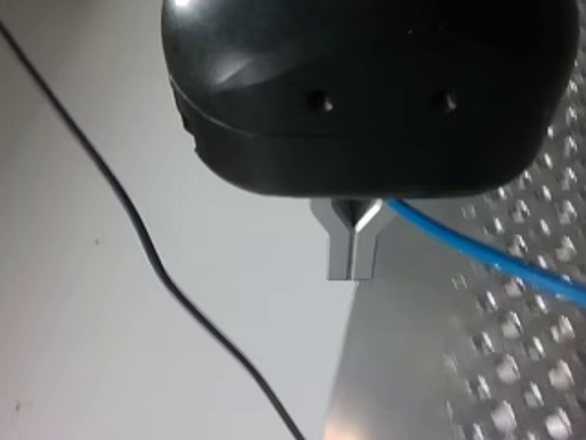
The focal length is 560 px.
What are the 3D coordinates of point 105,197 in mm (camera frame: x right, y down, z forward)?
(-496, -60, 1493)

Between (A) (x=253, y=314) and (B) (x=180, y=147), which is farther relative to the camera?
(B) (x=180, y=147)

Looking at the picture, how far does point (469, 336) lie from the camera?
0.787 feet

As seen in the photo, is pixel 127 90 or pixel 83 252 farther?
pixel 127 90

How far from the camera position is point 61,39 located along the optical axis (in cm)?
203.9

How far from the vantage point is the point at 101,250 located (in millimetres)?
1391

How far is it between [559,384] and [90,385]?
3.743 ft

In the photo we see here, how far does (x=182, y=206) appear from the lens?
1.40m

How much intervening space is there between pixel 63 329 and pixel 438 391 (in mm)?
1231

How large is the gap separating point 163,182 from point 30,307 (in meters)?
0.44

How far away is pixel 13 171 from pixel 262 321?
100.8cm

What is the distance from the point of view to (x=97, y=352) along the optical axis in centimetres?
122.7

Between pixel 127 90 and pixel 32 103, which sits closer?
pixel 127 90

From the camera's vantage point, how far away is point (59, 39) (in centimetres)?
204.2

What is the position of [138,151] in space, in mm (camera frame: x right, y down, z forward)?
(-427, -189, 1562)

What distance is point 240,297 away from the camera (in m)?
1.19

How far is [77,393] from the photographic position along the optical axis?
118.4cm
